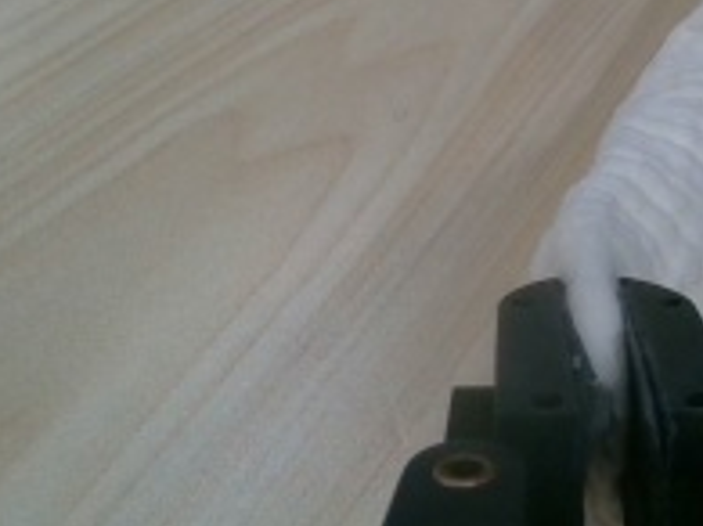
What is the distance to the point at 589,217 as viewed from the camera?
0.421 ft

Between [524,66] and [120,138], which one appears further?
[524,66]

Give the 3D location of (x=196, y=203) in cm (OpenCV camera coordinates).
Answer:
(-2.9, -1.1, 16.3)

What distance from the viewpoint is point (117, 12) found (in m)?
0.188

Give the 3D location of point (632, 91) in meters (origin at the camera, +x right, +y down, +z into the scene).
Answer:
(0.067, -0.041, 0.180)

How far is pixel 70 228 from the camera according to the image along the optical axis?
0.158 m

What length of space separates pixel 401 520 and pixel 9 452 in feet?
0.298

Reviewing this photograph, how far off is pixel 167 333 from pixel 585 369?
8.4 centimetres

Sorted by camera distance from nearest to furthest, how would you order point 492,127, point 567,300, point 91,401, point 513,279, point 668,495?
point 668,495, point 567,300, point 91,401, point 513,279, point 492,127

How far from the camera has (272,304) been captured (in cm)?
15.3

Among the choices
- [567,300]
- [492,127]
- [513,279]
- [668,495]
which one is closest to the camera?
[668,495]

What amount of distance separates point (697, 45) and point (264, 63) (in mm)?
104

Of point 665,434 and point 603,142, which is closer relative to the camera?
point 665,434

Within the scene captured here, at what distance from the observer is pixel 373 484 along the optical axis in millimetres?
136

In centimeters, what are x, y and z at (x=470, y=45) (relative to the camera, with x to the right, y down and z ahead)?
(3.0, -5.5, 19.7)

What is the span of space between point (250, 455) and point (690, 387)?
0.083m

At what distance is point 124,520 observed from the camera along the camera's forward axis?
0.130m

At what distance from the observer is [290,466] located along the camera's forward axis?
0.137m

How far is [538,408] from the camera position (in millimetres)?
75

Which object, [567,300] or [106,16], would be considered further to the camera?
[106,16]

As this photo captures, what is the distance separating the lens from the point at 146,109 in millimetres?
174

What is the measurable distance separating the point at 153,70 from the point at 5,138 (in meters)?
0.032

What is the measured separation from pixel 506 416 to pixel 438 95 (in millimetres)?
124
